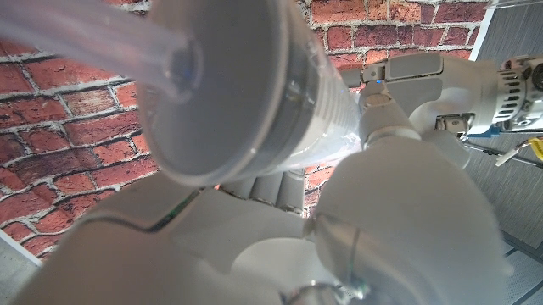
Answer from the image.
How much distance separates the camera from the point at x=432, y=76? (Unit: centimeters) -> 17.7 cm
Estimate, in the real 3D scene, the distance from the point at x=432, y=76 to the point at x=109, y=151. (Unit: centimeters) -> 73.7 cm
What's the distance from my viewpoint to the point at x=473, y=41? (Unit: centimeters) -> 79.2 cm
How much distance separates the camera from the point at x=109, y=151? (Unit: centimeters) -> 55.3 cm
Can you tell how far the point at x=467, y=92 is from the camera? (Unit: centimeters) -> 16.6 cm
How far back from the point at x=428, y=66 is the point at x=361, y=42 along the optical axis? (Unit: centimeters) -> 43.7 cm
